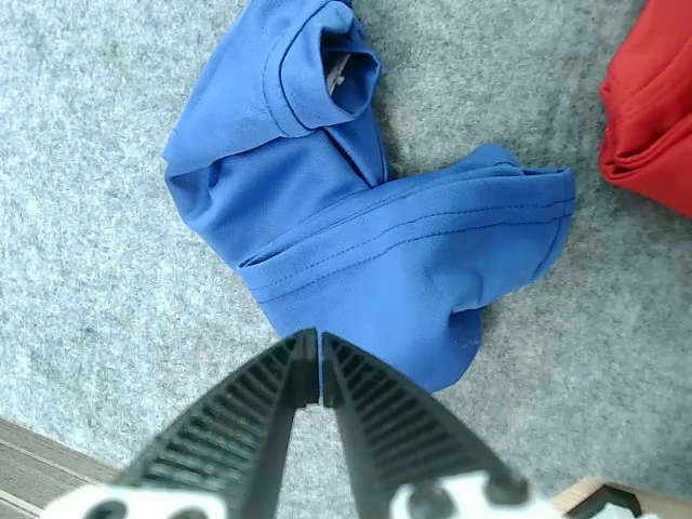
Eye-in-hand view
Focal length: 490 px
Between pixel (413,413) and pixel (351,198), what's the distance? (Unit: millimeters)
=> Roughly 120 mm.
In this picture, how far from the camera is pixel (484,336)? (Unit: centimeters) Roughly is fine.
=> Approximately 23 cm.
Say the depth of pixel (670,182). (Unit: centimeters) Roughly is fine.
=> Its depth is about 17 cm.
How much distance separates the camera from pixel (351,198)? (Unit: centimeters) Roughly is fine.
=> Approximately 20 cm.
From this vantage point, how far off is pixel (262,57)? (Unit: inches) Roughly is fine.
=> Close to 7 in.
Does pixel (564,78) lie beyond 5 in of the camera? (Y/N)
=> Y
